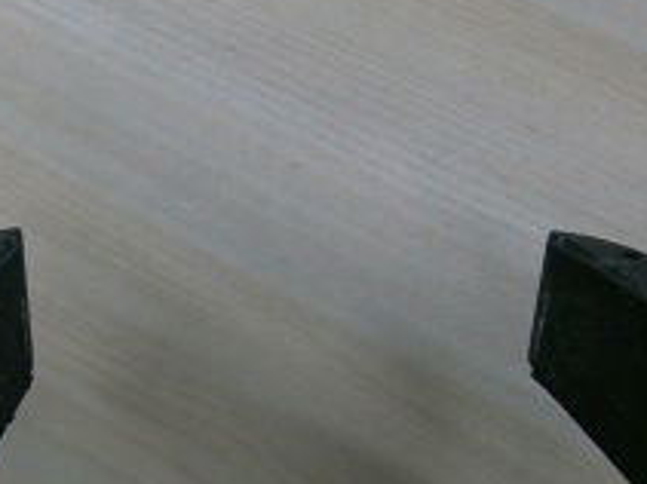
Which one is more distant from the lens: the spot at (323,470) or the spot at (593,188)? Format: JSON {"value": "spot at (593,188)"}
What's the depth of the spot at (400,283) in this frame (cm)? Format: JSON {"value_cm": 12.8}
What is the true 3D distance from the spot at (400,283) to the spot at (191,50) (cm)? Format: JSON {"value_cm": 6.2}
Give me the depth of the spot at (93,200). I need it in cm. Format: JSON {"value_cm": 12.3}
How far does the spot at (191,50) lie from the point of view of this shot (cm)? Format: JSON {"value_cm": 13.3}
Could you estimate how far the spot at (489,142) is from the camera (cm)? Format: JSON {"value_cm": 13.8}
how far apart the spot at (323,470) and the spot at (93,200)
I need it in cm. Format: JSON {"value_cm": 6.5}
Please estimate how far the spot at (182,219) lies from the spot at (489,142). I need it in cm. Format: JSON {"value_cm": 6.3}
